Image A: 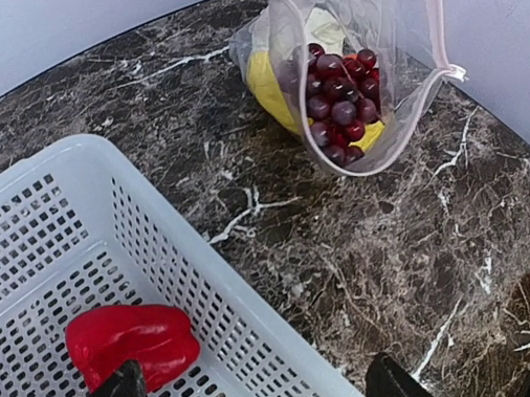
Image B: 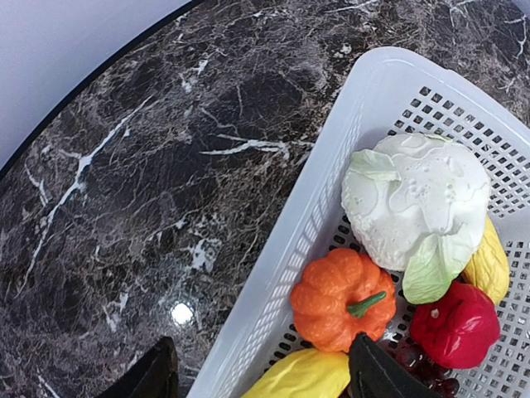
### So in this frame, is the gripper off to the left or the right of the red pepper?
Left

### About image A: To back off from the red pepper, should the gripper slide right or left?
Right

